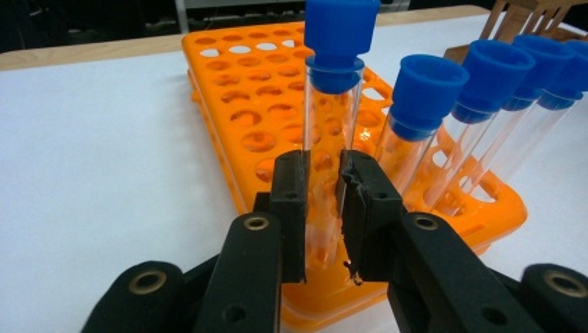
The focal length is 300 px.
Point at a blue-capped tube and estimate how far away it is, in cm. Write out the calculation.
Location: (431, 79)
Edge pixels: (381, 166), (440, 58)
Apparent size = sqrt((440 - 381)^2 + (166 - 58)^2) = 123 px
True size: about 3.0 cm
Depth = focal length * true size / apparent size = 300 * 3.0 / 123 = 7.3 cm
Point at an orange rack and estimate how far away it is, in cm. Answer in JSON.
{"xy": [246, 60], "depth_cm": 22.9}
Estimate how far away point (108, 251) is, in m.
0.162
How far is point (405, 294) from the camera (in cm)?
6.8
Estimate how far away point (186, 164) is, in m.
0.212
